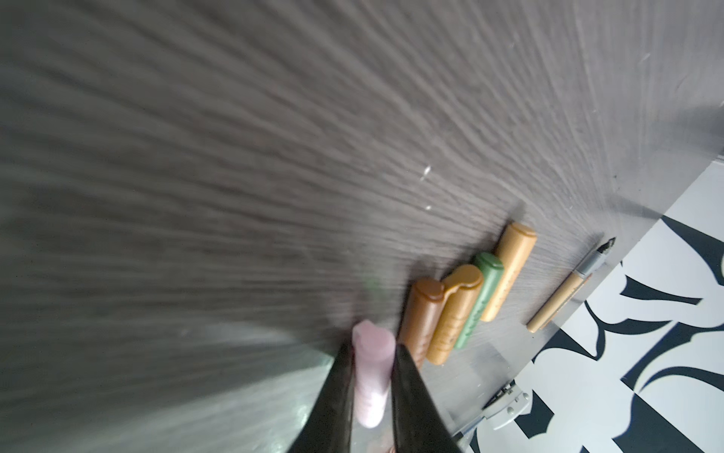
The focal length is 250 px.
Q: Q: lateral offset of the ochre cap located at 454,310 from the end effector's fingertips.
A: Just about 3.7 centimetres to the right.
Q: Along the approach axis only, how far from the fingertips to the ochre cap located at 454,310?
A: I'd say 1.9 centimetres.
